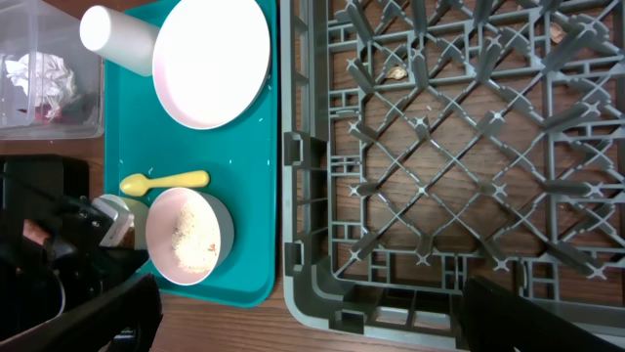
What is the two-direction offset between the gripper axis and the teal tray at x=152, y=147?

left by 9.2 inches, down by 3.4 inches

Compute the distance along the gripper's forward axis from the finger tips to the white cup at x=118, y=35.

14.1 inches

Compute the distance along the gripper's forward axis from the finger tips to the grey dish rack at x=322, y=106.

10.3 inches

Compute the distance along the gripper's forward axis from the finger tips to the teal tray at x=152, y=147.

14.5 inches

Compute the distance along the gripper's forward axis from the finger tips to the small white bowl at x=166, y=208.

11.0 inches

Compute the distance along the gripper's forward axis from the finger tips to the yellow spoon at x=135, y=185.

13.2 inches

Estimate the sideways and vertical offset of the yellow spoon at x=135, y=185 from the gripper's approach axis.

left by 10.0 inches, down by 5.2 inches

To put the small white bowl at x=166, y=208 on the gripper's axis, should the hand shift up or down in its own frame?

down

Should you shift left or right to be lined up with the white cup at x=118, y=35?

left

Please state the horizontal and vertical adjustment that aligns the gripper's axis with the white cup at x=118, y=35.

left by 9.5 inches, up by 2.6 inches

